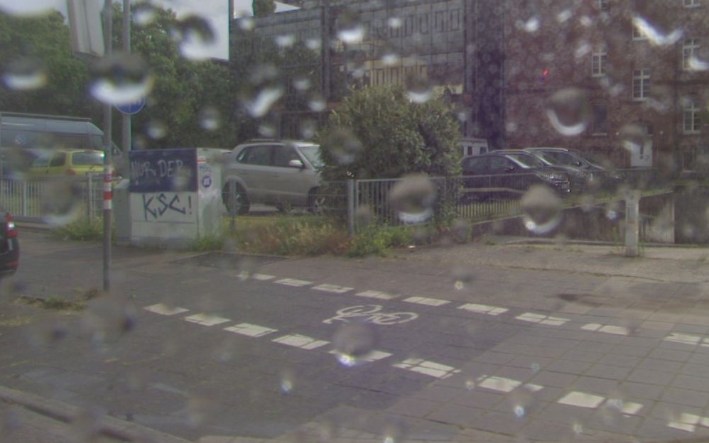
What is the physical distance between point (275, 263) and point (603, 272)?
177 inches

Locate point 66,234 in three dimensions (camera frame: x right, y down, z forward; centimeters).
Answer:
(-540, 21, 1443)

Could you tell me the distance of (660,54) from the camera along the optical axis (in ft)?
134

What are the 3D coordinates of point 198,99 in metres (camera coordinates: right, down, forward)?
(-13.87, -10.74, 65.90)

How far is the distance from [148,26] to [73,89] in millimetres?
9482

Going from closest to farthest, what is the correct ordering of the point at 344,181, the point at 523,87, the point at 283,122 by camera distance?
1. the point at 344,181
2. the point at 523,87
3. the point at 283,122

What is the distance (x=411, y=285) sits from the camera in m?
8.50

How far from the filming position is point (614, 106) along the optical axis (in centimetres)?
4286

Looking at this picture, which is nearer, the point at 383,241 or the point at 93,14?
the point at 93,14

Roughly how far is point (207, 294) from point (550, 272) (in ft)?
13.7

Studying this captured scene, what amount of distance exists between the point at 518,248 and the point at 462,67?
4051cm

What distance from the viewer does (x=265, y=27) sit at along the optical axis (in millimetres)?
63695

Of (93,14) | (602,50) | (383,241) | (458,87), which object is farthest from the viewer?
(458,87)

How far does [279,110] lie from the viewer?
6298 centimetres

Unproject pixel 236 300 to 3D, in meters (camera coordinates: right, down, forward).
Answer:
(-1.25, 0.82, 7.99)

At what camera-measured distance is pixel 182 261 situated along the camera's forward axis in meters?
12.2

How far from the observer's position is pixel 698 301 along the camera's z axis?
23.1ft

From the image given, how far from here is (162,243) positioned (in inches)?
494

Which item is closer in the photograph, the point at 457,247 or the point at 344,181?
the point at 457,247

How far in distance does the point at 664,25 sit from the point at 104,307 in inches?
1619

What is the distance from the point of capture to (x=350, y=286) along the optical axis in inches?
336

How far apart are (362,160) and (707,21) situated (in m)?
35.9

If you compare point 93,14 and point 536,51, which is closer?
point 93,14
